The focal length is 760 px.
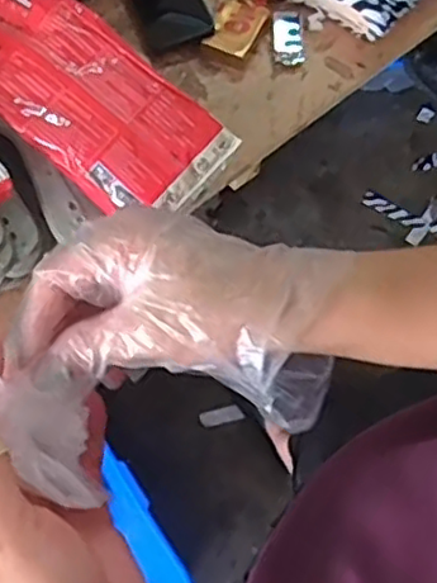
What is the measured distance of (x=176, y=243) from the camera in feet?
1.06

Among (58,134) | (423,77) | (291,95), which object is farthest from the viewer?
(423,77)

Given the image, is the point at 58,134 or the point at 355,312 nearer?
the point at 355,312

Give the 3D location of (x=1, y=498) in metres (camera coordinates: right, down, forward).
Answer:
(-0.085, 0.081, 0.307)

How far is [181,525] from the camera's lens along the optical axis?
1.24 metres

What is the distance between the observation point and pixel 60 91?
687 mm

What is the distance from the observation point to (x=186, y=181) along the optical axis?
71.5 centimetres

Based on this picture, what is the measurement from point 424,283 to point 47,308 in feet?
0.55

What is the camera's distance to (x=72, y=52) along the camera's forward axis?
27.45 inches

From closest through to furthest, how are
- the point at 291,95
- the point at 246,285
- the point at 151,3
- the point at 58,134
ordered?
the point at 246,285 < the point at 58,134 < the point at 291,95 < the point at 151,3

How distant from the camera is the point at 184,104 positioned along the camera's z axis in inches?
28.01

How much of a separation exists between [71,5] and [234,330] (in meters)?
0.50

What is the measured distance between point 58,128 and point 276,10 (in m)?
0.33

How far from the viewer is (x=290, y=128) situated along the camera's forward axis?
818 millimetres

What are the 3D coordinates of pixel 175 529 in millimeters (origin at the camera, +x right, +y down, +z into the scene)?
(-68, 363, 1224)

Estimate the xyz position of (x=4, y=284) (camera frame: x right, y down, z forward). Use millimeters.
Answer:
(-205, -7, 726)

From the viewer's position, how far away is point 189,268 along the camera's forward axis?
0.32 meters

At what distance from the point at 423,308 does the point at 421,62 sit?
4.031 feet

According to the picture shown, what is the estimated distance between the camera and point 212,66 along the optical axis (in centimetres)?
83.7

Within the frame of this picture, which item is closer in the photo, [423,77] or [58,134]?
[58,134]

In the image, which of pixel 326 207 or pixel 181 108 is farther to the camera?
pixel 326 207

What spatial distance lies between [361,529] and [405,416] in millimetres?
105

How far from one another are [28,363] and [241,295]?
10.1 centimetres
